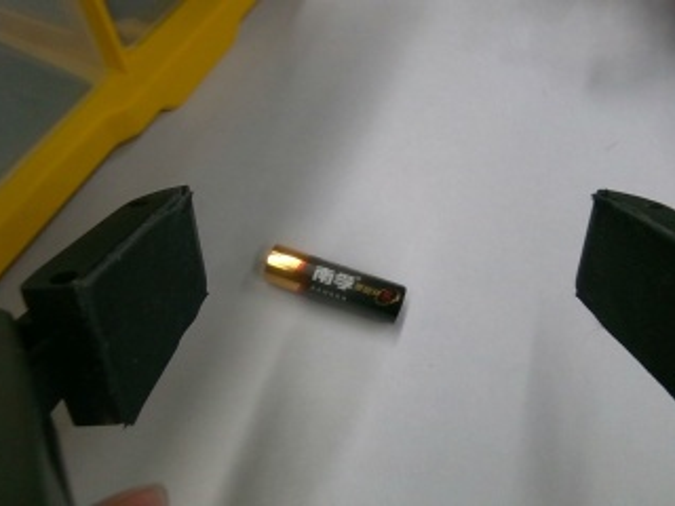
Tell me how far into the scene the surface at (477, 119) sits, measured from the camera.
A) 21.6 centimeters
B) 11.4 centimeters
A
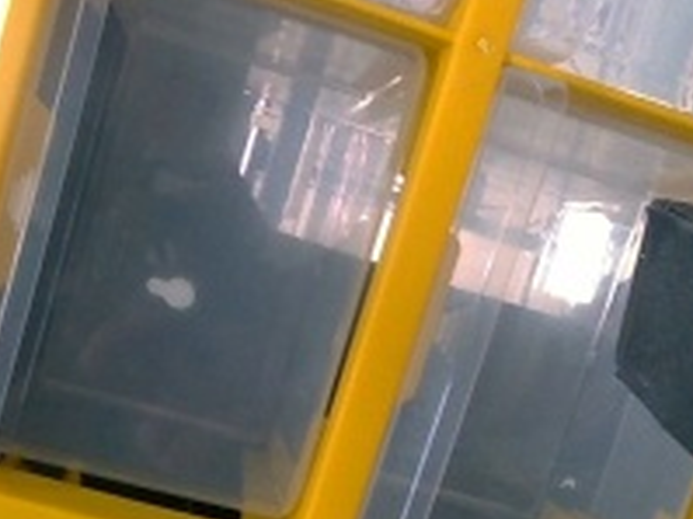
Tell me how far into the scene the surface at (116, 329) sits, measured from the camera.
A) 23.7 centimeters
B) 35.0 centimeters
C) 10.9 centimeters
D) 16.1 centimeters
D
